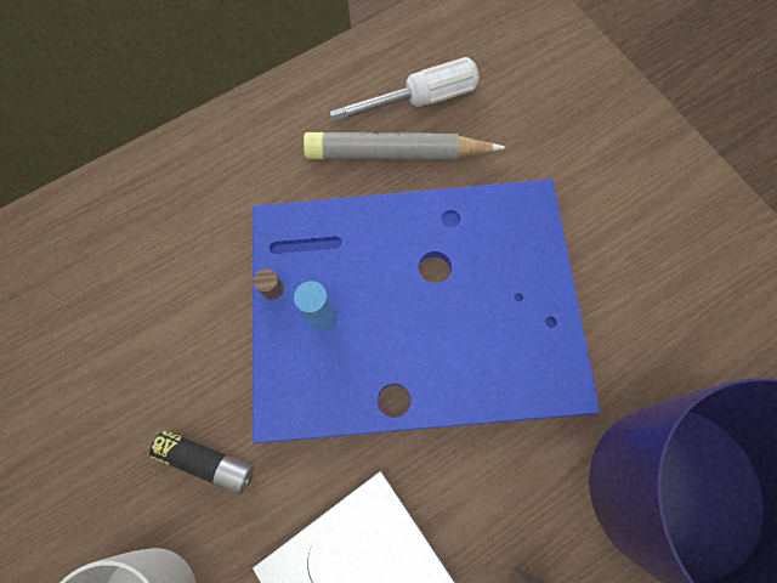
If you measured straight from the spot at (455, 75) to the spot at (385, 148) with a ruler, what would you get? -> approx. 2.4 inches
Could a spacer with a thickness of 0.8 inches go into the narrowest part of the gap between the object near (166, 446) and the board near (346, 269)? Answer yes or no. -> no
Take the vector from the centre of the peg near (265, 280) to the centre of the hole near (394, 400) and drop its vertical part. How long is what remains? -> approx. 3.5 inches
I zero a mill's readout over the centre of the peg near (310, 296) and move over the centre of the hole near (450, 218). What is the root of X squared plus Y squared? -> approx. 3.6 inches
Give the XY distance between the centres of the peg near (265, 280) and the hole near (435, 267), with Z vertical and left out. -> approx. 3.5 inches
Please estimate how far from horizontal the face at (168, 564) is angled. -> approx. 86°
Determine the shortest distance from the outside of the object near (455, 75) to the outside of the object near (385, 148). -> approx. 0.3 inches
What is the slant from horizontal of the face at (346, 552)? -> approx. 0°
